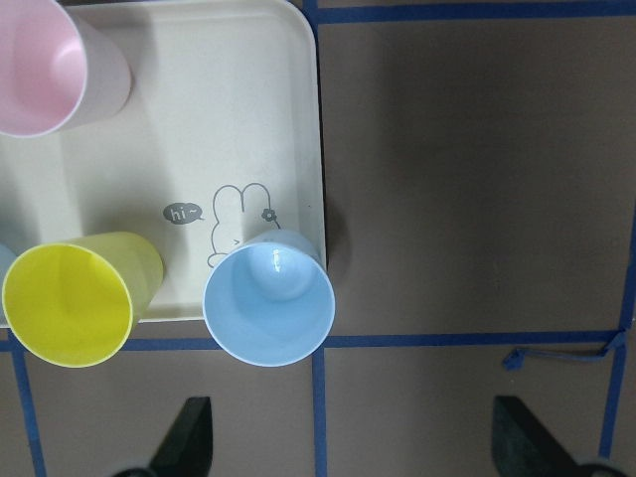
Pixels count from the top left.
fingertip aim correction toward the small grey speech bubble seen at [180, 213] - Left: 4.6 in; up: 2.2 in.
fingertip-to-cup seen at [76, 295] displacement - Left: 6.9 in; up: 0.2 in; forward: 5.7 in.
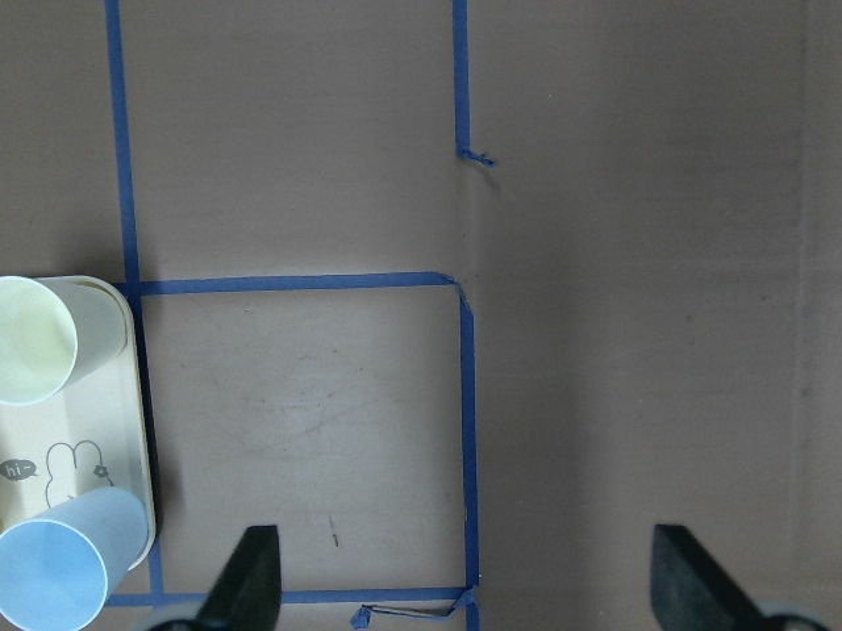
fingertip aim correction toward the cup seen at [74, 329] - Left: 9.0 in; up: 1.0 in.
